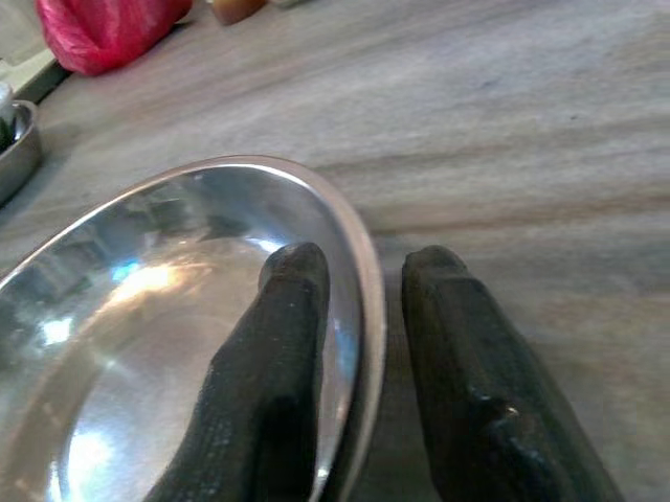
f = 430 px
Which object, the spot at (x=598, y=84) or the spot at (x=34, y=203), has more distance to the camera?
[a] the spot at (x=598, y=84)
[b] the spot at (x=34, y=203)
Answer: b
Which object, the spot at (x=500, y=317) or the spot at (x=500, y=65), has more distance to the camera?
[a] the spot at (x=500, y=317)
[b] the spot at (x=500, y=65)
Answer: b
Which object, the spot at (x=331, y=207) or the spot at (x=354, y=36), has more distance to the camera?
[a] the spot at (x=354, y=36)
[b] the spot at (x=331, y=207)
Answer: a
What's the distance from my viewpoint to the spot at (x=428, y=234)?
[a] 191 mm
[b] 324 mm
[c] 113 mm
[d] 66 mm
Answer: c
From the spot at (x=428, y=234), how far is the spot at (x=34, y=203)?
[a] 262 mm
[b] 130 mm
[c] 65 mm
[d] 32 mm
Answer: a
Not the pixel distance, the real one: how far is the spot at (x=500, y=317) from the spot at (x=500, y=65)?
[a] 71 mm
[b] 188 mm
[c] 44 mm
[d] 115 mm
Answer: d
